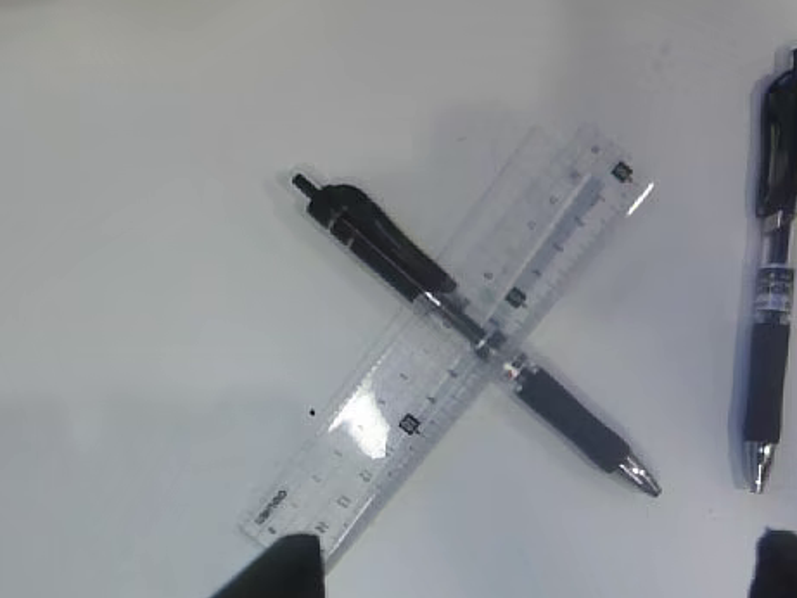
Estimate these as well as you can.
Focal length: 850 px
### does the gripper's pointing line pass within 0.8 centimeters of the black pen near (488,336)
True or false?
False.

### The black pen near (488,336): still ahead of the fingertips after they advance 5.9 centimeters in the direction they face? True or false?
True.

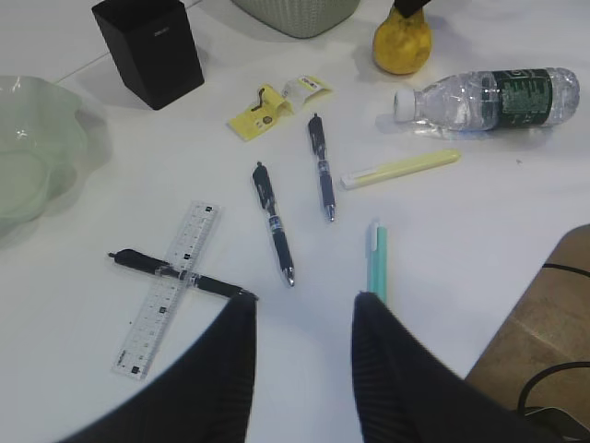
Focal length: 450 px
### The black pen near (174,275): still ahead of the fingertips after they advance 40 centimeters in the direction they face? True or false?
False.

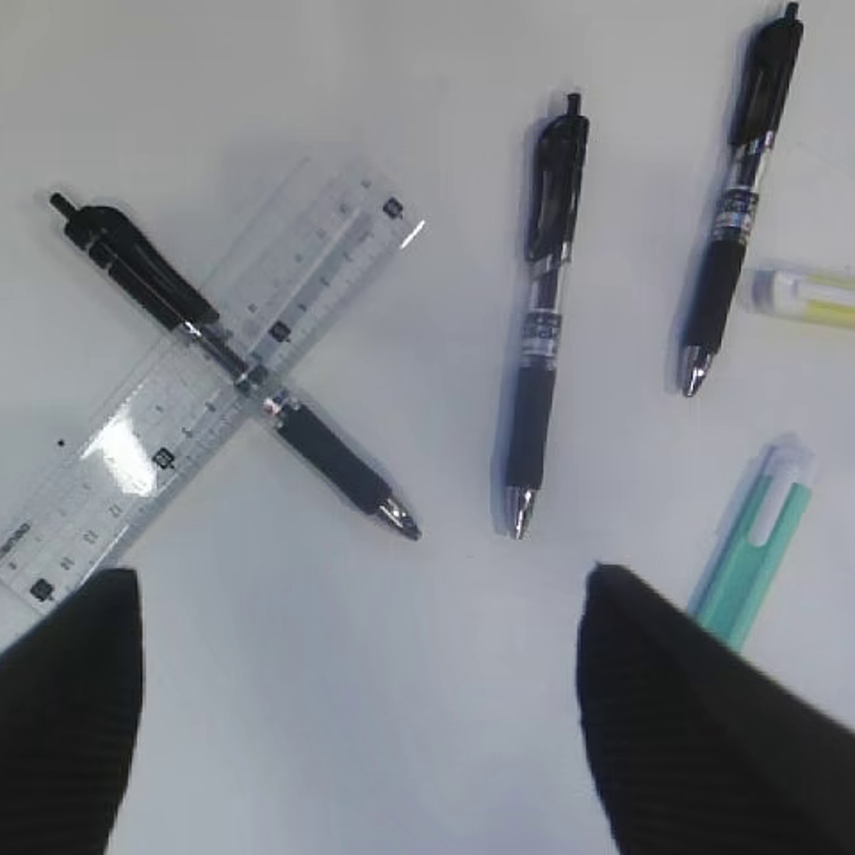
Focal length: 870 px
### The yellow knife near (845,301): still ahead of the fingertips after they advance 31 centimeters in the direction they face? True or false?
False.

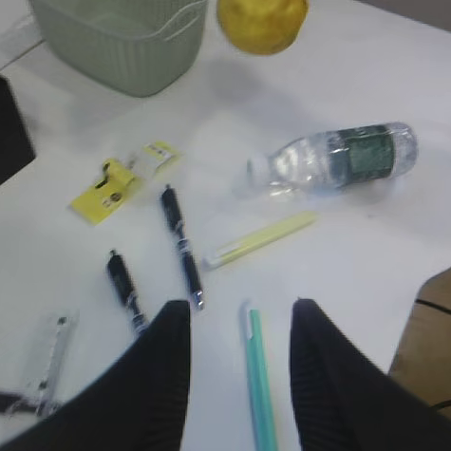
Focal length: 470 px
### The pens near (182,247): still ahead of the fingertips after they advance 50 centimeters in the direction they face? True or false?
False.

